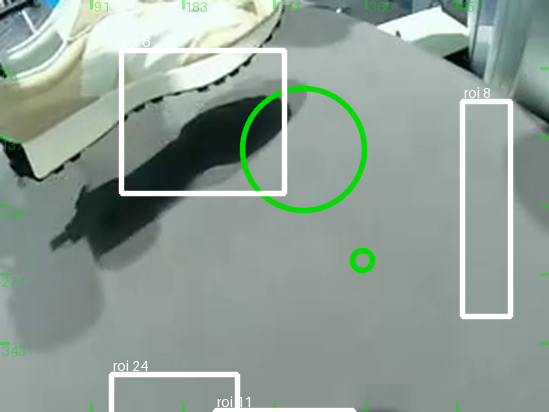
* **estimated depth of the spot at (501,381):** 0.225 metres.
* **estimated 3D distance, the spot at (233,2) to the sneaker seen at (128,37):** 0.096 metres.
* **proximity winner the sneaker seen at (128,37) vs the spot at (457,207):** The sneaker seen at (128,37).
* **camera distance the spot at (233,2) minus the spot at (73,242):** -0.061 metres.
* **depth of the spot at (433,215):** 0.322 metres.
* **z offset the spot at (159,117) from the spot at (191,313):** 0.173 metres.
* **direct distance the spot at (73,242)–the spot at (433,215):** 0.347 metres.
